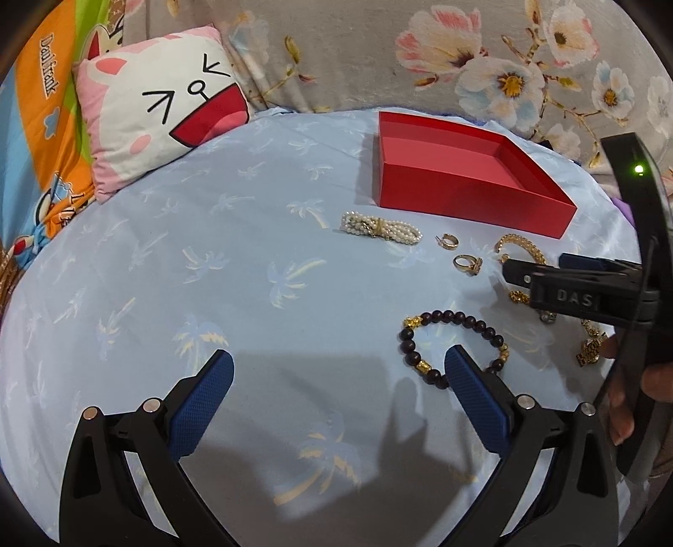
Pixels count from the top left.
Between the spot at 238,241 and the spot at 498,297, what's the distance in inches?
8.6
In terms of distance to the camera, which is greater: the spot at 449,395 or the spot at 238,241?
spot at 238,241
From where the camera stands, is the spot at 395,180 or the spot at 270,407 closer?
spot at 270,407
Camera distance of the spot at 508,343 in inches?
5.6
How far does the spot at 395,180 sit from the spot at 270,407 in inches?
8.2
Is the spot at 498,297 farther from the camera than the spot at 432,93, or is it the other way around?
spot at 432,93
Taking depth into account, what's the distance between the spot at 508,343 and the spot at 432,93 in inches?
21.1
